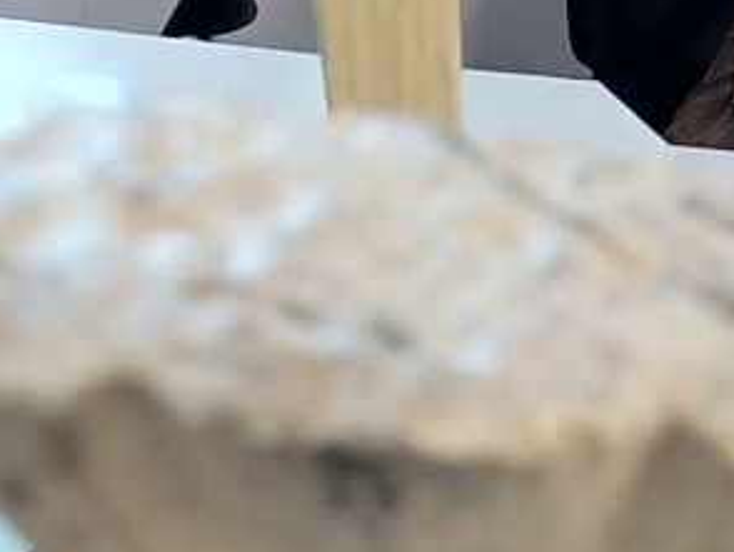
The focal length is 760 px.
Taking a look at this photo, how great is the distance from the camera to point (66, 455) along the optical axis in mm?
46

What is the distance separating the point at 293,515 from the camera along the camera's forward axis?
4.7 cm

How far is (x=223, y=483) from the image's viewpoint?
46mm

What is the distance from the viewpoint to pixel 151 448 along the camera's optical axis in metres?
0.045

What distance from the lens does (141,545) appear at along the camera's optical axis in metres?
0.051

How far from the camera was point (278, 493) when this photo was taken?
46mm

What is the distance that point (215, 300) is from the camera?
0.160 feet

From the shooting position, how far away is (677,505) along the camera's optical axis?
0.047m

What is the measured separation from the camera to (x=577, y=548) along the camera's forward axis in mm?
48

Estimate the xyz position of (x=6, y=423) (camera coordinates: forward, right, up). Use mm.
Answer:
(44, -21, -9)
